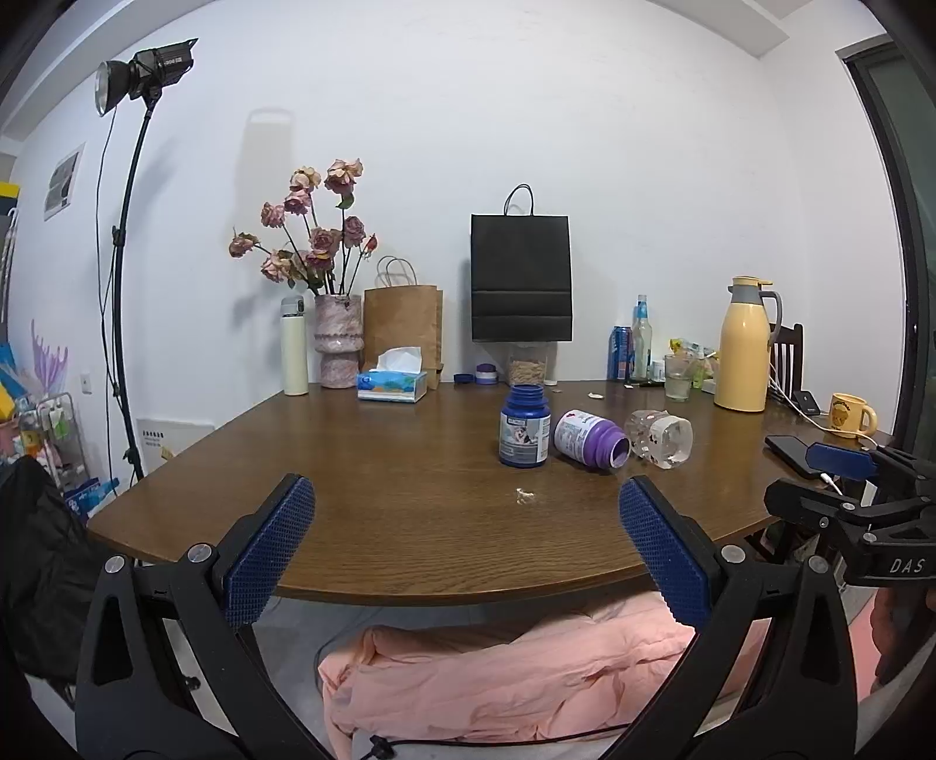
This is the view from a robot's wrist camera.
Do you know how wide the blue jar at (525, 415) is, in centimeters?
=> Approximately 6.0 cm
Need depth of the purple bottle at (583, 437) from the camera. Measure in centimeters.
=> Approximately 42.3 cm
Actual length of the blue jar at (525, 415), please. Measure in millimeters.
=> Approximately 102 mm
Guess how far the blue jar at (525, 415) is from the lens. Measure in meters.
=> Approximately 0.422 m
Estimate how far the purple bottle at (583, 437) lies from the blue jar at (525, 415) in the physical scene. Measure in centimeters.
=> Approximately 8.0 cm
